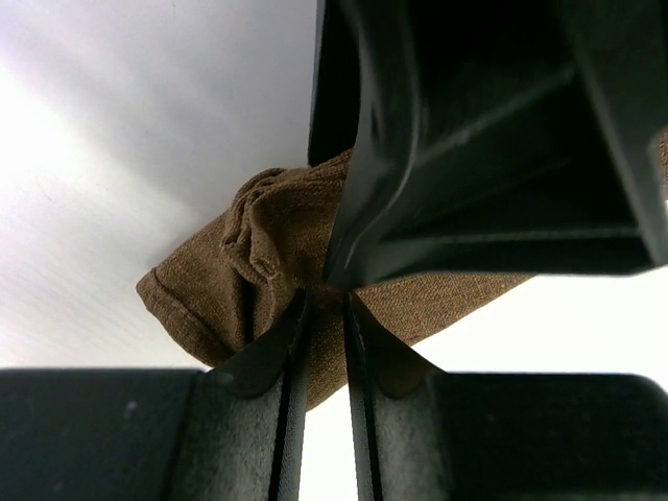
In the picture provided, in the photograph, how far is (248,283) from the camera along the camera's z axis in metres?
0.14

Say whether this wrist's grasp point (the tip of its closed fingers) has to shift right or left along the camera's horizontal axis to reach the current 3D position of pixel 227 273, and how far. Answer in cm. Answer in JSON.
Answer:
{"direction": "left", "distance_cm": 3.4}

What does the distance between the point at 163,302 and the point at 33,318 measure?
0.169 feet

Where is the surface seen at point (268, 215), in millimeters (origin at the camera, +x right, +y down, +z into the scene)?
(-21, -12, 131)

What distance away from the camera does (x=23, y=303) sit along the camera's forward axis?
0.484 ft

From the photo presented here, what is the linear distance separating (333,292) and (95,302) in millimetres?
88

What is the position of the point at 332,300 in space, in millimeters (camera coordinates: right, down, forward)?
(-1, 17, 150)

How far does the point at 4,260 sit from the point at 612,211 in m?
0.18

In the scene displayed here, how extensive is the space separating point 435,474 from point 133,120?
0.470ft

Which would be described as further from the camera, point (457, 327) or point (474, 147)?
point (457, 327)

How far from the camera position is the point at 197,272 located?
0.14 meters

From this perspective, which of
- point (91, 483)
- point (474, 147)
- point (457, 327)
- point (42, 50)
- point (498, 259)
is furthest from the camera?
point (457, 327)

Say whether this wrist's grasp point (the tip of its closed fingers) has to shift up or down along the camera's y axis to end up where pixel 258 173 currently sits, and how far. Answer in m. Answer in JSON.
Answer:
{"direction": "up", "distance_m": 0.047}

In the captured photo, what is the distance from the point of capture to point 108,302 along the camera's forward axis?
0.15 m

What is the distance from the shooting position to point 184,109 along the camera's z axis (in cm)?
13.9

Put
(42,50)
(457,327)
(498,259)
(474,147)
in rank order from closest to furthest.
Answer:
(474,147)
(498,259)
(42,50)
(457,327)

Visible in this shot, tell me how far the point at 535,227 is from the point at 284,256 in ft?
0.27

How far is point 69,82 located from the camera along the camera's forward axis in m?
0.13

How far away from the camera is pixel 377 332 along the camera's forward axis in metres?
0.11

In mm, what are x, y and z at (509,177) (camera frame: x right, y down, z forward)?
(33, -14, 78)

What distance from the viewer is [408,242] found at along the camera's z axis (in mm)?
101

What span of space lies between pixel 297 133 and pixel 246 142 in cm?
1.8

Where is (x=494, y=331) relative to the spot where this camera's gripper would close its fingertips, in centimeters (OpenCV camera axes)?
(7.2, 1.6, 2.6)

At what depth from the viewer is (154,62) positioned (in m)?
0.13

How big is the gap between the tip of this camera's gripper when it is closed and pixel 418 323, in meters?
0.04

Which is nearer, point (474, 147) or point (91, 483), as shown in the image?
point (91, 483)
